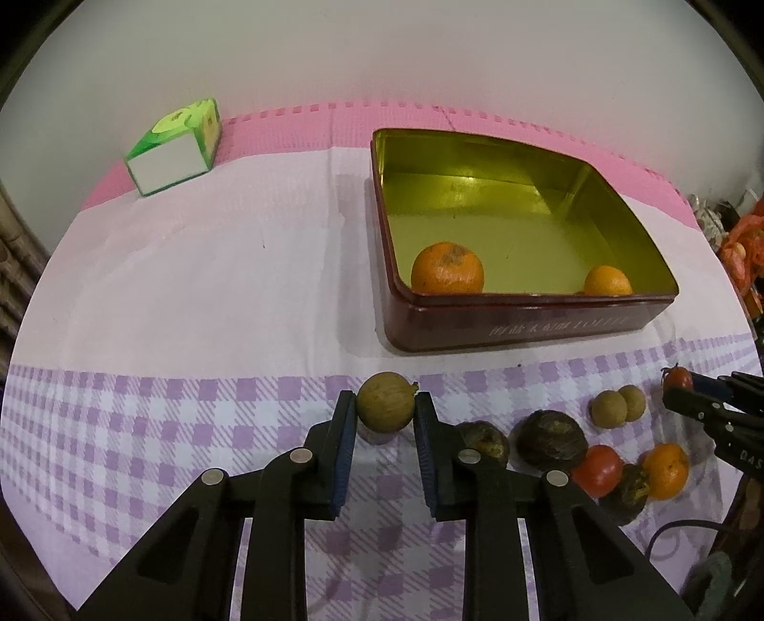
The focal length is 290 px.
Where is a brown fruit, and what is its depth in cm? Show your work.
Position in the image: (386, 401)
Opposite edges: (379, 433), (391, 372)
Apparent size = √((391 − 379)² + (433 − 372)²) = 62 px
True size ≈ 2.5 cm
Distance from the camera = focal length × true size / apparent size = 290 × 2.5 / 62 = 11.7 cm
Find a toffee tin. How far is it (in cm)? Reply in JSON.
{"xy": [525, 330], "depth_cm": 15.0}
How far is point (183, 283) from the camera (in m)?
0.176
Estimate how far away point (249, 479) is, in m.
0.072
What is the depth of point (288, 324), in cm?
16.5
